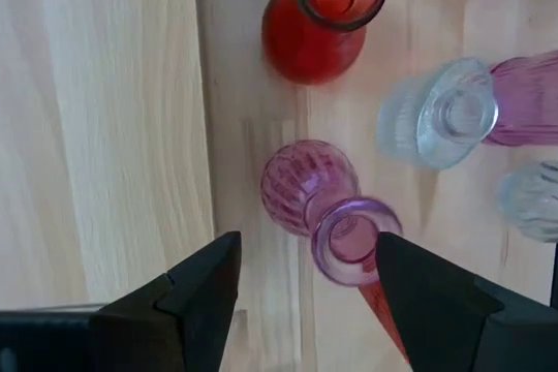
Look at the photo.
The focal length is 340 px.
Looking down the gripper's axis, the fingertips are behind the ribbed pink vase at (553, 86) by 100mm.
With respect to the fingers, the ribbed pink vase at (553, 86) is located on the right.
